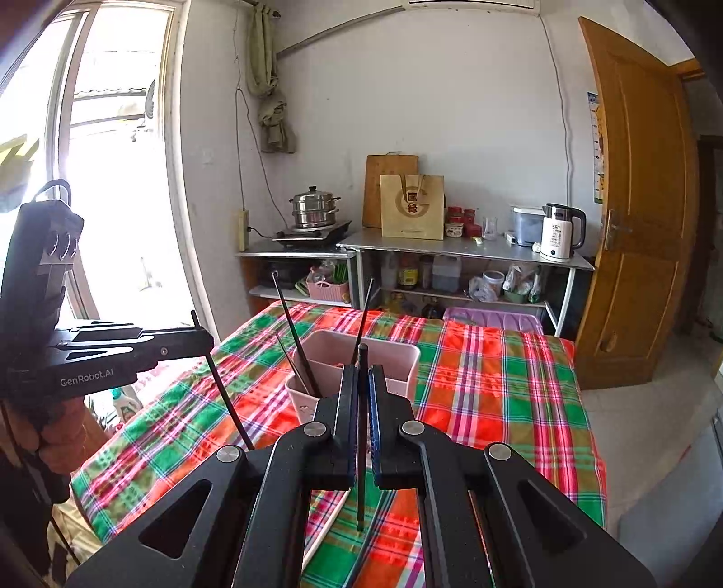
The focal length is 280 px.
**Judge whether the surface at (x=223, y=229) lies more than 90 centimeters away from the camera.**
yes

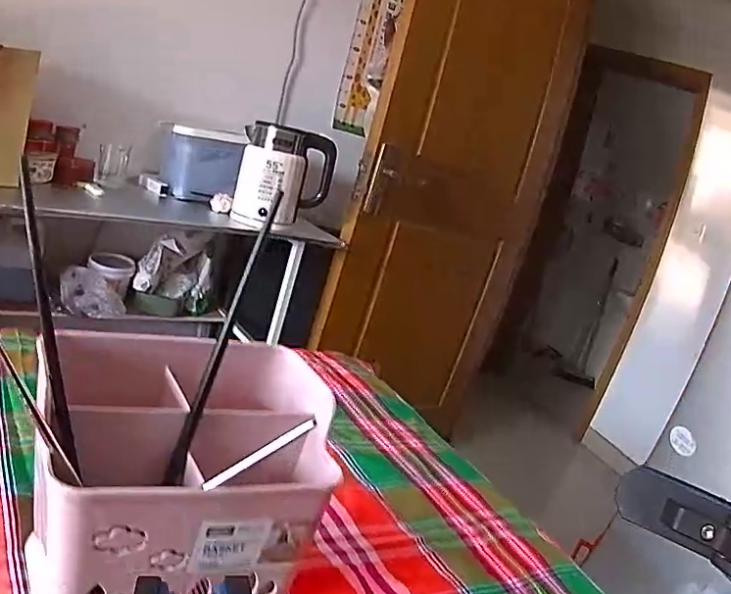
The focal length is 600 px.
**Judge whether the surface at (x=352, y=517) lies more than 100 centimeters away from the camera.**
no

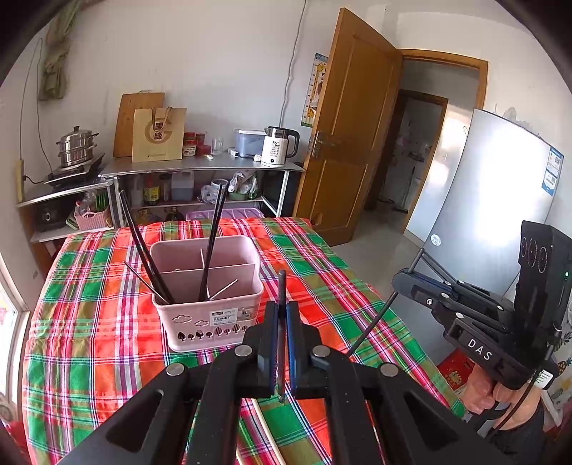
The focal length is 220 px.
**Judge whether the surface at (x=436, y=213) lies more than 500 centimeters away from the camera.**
no

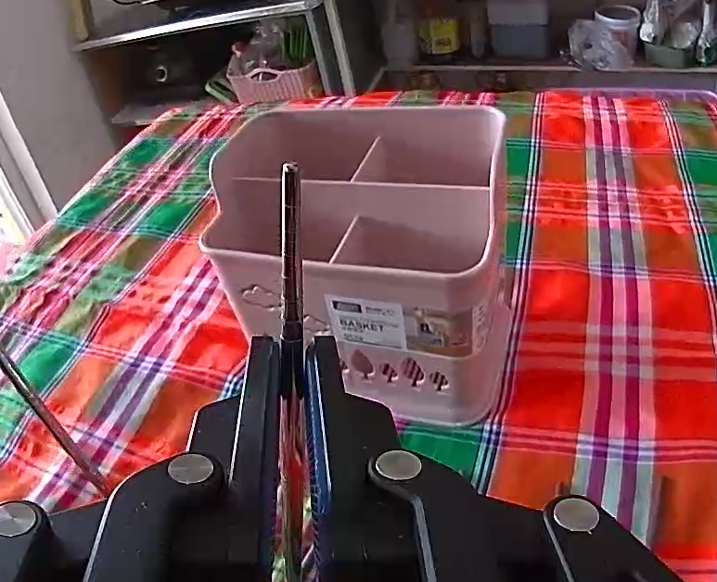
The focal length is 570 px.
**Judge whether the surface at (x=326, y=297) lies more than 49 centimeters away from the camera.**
no

